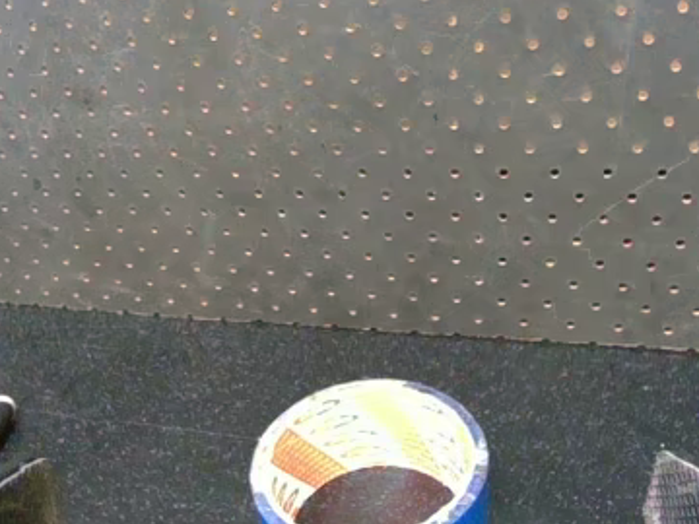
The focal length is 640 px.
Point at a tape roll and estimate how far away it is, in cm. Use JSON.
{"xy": [375, 425], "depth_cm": 28.6}
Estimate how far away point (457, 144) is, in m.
0.35
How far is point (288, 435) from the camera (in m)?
0.26
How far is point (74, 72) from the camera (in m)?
0.39
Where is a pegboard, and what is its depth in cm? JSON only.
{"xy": [602, 134], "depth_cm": 32.4}
